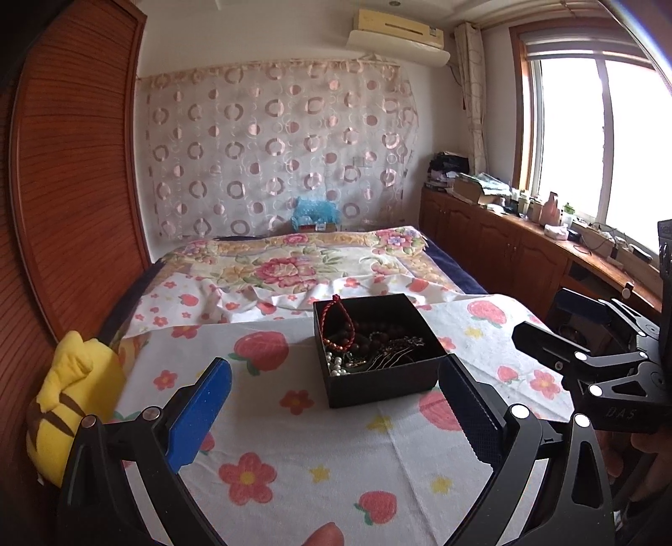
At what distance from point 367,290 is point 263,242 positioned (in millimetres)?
712

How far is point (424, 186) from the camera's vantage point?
2145mm

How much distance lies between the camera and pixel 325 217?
2.030m

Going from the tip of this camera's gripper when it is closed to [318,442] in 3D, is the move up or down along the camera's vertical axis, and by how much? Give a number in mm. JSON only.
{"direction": "down", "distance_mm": 118}

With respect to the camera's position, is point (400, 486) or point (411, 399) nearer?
point (400, 486)

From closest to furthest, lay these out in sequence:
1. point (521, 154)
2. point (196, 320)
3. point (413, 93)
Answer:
point (196, 320) → point (521, 154) → point (413, 93)

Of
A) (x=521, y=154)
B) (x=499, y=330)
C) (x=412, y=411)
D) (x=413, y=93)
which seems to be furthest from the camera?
(x=413, y=93)

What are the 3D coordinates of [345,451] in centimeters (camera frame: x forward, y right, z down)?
(21.0, 0.9, 15.8)

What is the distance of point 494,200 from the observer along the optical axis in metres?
1.505

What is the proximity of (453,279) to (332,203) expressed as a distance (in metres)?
1.312

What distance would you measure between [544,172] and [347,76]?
1.721m

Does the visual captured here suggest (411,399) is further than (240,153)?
No

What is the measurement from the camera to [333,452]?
0.684 ft

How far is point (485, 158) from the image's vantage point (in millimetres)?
1722

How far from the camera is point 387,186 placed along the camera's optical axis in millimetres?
2060

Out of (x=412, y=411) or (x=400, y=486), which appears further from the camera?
(x=412, y=411)

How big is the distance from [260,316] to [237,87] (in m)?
1.794

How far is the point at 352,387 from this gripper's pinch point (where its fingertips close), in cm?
12.6

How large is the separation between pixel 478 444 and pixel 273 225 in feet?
7.049

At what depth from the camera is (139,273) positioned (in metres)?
0.975

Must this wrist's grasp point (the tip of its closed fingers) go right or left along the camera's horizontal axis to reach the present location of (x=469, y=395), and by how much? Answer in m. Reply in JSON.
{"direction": "right", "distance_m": 0.049}

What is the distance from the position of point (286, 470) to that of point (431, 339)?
0.683 ft

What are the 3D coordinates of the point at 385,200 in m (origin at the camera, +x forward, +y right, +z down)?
(2.122, 0.434, -0.739)

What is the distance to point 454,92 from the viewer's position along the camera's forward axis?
1.716 meters

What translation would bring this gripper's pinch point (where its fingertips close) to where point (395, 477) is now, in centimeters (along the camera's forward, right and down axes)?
(5.2, 5.5, 14.0)

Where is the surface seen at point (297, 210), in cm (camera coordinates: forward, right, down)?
(205.2, -31.6, -61.7)

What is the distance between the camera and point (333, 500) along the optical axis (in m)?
0.165
